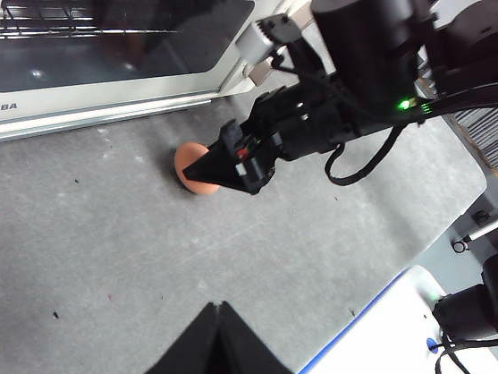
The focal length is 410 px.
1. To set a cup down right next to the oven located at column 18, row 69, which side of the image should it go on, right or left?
left
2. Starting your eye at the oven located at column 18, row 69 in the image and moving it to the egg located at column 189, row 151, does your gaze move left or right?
right
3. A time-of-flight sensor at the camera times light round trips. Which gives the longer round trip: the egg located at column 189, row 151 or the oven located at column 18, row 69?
the egg
